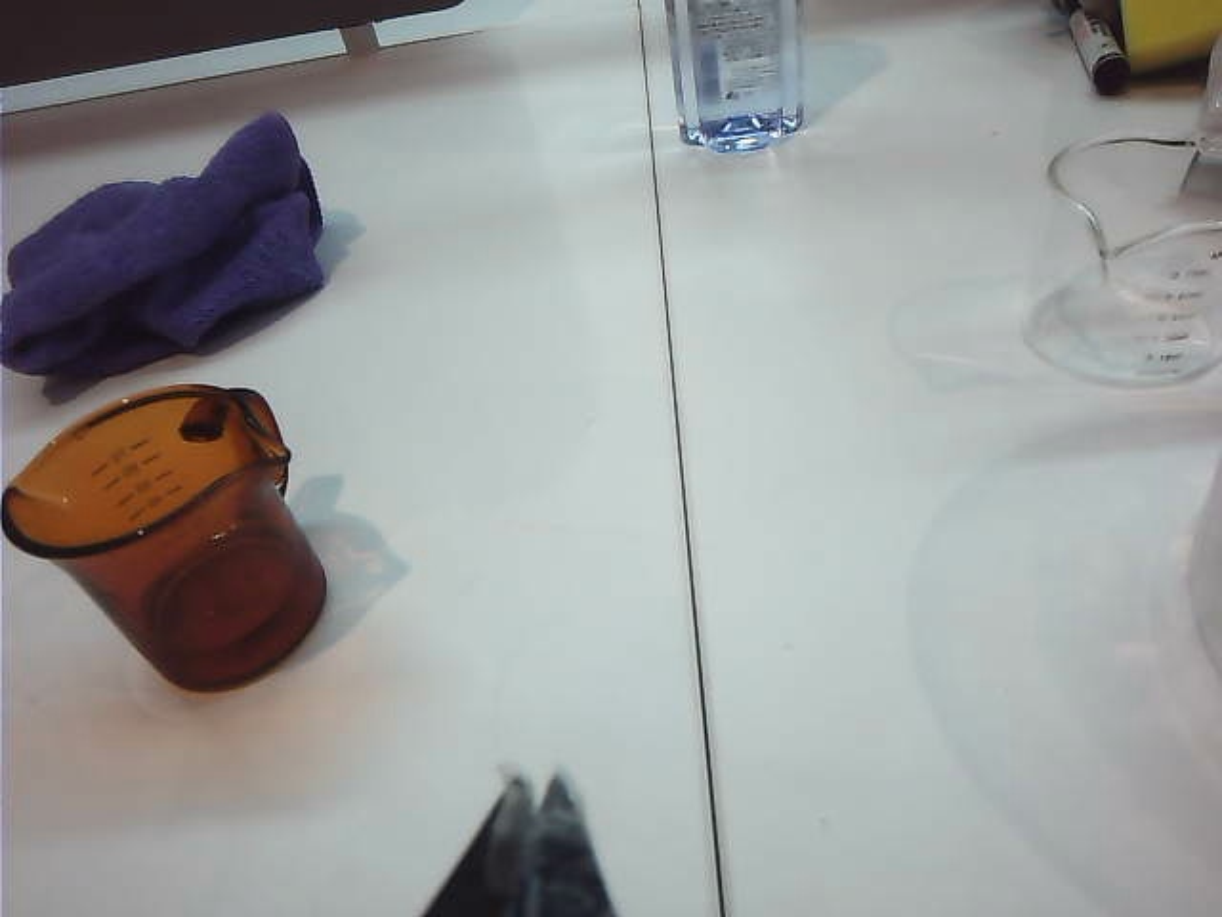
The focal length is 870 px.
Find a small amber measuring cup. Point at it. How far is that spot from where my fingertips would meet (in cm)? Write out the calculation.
Where the fingertips would meet: pixel (540, 794), depth ~ 9.6 cm
Small amber measuring cup: pixel (155, 497), depth ~ 23.9 cm
Ahead = object depth - fingertip depth = 23.9 - 9.6 = 14.3 cm
Right of the fingertips ~ -11.8 cm
Down from the fingertips ~ -2.6 cm
Total distance = sqrt(ahead**2 + right**2 + down**2) = sqrt(14.3**2 + (-11.8)**2 + (-2.6)**2) = 18.7 cm
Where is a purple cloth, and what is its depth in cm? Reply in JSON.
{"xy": [125, 281], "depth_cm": 33.8}
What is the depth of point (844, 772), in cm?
19.0
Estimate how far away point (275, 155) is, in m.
0.367
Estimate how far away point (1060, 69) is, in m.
0.435
